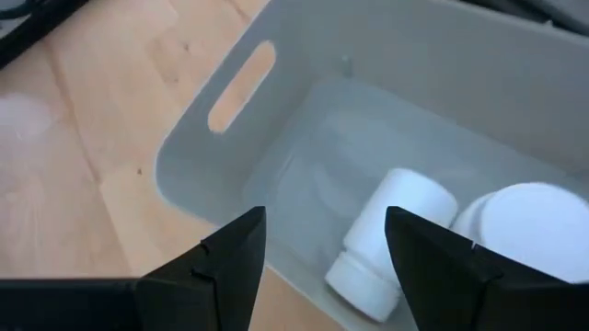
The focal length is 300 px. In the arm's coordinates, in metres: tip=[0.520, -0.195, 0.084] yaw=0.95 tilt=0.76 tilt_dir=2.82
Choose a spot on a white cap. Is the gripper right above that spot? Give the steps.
White cap: at (373, 293)
Going straight down, the gripper lands at: (346, 239)
Offset right in the image: about 0.013 m
Offset up in the image: about -0.029 m
Image right, in the arm's axes = (cos(yaw), sin(yaw)) = (cos(0.95), sin(0.95)) = (0.582, 0.813)
Image up, in the arm's axes = (-sin(yaw), cos(yaw)) = (-0.813, 0.582)
Move = offset right * image right + offset up * image up = 0.013 * (0.582, 0.813) + (-0.029) * (-0.813, 0.582) = (0.031, -0.006) m
Goal = tip + move = (0.520, -0.195) + (0.031, -0.006) = (0.551, -0.201) m
Length of the move = sqrt(0.031^2 + (-0.006)^2) = 0.032 m
Lined up (within 0.02 m)? 0.032 >= 0.02, so no
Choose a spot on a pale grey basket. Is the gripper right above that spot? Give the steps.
Pale grey basket: at (375, 96)
Going straight down, the gripper lands at: (346, 239)
Offset right in the image: about 0.024 m
Offset up in the image: about 0.098 m
Image right, in the arm's axes = (cos(yaw), sin(yaw)) = (cos(0.95), sin(0.95)) = (0.582, 0.813)
Image up, in the arm's axes = (-sin(yaw), cos(yaw)) = (-0.813, 0.582)
Move = offset right * image right + offset up * image up = 0.024 * (0.582, 0.813) + 0.098 * (-0.813, 0.582) = (-0.066, 0.077) m
Goal = tip + move = (0.520, -0.195) + (-0.066, 0.077) = (0.454, -0.118) m
Length of the move = sqrt((-0.066)^2 + 0.077^2) = 0.101 m
Lined up (within 0.02 m)? 0.101 >= 0.02, so no
